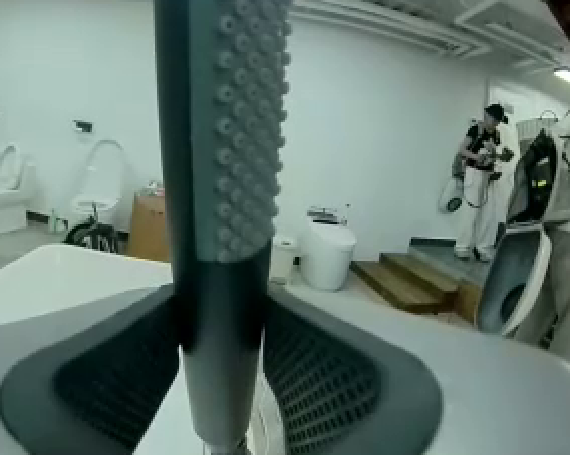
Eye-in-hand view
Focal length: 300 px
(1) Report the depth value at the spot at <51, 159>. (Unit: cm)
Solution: 292.9 cm
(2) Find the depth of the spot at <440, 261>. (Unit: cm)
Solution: 397.4 cm
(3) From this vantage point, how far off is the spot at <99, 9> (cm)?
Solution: 258.7 cm
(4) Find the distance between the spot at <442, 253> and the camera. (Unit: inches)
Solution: 168.8 in
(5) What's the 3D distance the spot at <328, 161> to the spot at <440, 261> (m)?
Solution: 1.926 m
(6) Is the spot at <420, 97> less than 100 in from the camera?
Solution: no
